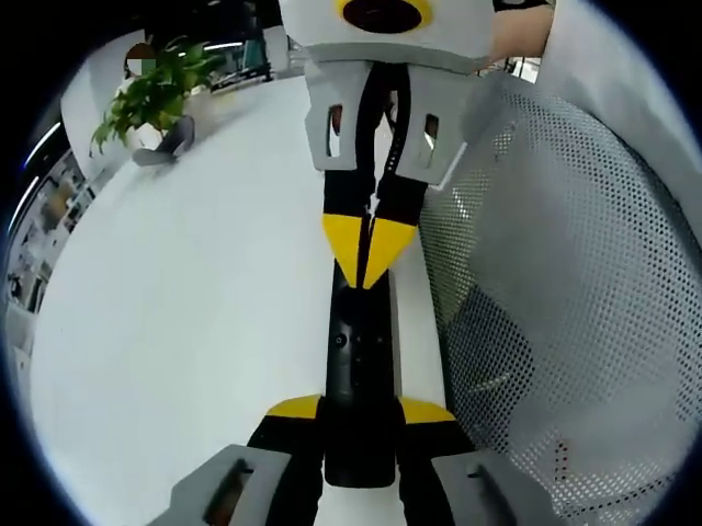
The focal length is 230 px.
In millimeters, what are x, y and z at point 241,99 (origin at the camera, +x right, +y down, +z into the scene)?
(-493, -742, 624)

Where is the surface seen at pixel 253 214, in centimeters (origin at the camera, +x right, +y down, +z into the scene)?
(-11.0, -6.8, 20.8)

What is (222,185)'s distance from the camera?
245mm

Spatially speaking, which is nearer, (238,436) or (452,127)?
(452,127)

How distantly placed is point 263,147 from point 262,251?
23.0cm

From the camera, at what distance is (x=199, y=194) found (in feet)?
0.785

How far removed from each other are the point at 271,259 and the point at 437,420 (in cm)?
16.2

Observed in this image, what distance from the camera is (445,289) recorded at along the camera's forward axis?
0.588 feet

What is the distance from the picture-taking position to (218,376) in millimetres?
127

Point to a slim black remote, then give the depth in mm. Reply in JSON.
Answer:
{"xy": [359, 362], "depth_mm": 120}

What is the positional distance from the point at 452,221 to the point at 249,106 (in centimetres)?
72.4

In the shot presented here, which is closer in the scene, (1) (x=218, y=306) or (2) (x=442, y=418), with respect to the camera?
(2) (x=442, y=418)

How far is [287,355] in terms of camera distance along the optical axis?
0.138m

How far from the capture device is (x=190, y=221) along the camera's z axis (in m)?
0.210

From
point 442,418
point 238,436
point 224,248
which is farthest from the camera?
point 224,248

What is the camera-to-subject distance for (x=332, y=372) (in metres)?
0.116

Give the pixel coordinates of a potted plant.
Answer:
(148,93)

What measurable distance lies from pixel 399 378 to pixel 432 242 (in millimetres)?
122

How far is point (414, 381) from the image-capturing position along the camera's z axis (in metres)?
0.129

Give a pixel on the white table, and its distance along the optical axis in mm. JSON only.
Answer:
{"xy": [197, 285], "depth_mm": 165}
